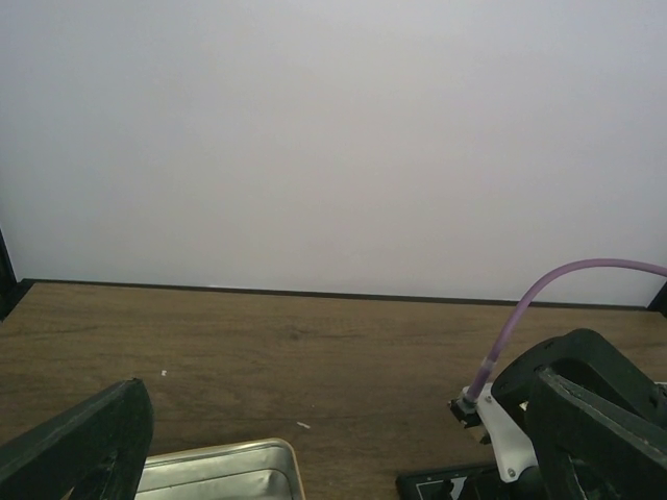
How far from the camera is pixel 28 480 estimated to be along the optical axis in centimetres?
6.0

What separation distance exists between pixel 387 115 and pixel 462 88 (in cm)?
10.8

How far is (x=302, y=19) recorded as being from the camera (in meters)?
0.483

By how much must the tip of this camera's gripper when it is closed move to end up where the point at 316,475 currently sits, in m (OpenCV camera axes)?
(-0.023, 0.194, 0.323)

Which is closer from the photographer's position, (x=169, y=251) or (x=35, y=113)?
(x=35, y=113)

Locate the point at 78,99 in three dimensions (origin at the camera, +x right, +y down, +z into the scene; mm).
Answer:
(-319, -190, 496)

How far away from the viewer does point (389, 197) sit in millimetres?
629

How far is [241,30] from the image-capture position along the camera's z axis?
1.577 ft

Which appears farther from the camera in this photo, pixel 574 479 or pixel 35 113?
pixel 35 113

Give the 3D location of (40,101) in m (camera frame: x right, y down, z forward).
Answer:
(-0.363, -0.185, 0.492)

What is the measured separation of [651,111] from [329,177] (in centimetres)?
49.8

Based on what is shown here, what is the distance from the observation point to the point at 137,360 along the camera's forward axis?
0.504 m

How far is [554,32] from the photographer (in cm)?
53.0

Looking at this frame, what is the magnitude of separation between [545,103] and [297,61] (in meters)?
0.357

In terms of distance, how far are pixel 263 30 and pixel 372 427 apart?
0.488m

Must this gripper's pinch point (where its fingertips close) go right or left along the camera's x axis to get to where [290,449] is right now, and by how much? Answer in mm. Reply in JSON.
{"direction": "left", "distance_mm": 45}

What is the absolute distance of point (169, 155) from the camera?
548 millimetres

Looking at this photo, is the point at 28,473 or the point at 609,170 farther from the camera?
the point at 609,170

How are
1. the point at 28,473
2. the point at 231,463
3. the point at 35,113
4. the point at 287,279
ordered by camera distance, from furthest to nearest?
the point at 287,279 > the point at 35,113 > the point at 231,463 > the point at 28,473

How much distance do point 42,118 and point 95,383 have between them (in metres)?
0.332

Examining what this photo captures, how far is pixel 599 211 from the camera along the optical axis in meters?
0.700

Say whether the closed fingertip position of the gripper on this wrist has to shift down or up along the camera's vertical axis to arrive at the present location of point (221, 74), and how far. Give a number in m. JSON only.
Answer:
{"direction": "up", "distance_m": 0.257}

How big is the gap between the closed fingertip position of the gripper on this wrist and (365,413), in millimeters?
430

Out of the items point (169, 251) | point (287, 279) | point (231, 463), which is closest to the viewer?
point (231, 463)

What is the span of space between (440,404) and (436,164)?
0.339 m

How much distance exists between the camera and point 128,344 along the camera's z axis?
0.524 meters

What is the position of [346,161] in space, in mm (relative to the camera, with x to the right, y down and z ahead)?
(13, -132, 588)
